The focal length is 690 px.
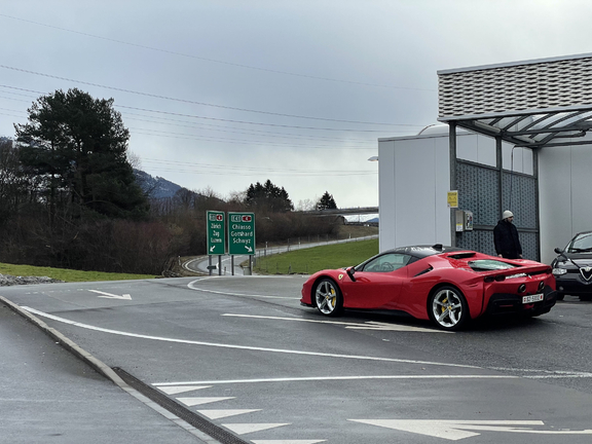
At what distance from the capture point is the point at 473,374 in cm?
768

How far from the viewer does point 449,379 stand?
7416 millimetres

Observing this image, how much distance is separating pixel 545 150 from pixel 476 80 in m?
6.28

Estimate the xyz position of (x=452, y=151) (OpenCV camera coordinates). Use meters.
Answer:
(3.64, -1.63, 16.08)

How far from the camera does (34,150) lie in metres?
56.4

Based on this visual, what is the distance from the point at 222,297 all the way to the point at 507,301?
788cm

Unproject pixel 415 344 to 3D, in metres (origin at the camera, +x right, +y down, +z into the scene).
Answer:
(1.67, 1.72, 9.69)

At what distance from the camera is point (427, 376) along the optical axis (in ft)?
25.0

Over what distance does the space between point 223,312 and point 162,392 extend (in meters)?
6.45

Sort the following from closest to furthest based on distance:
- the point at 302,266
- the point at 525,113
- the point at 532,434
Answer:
the point at 532,434 → the point at 525,113 → the point at 302,266

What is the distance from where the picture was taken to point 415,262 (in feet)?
37.2

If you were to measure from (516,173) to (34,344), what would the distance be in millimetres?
14218

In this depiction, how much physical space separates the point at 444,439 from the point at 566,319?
7.29 meters

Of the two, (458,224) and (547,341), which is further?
(458,224)

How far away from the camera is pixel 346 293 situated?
12342 mm

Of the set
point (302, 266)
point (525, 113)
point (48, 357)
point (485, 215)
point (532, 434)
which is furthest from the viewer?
point (302, 266)

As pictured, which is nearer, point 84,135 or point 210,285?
point 210,285

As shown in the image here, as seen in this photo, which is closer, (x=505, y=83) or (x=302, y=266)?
(x=505, y=83)

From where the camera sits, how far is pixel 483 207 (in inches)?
711

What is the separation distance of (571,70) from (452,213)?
4.04 m

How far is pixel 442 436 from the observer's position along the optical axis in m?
5.23

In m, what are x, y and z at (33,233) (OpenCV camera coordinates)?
(-22.08, 0.99, 58.09)

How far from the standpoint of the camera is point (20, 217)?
60.0m
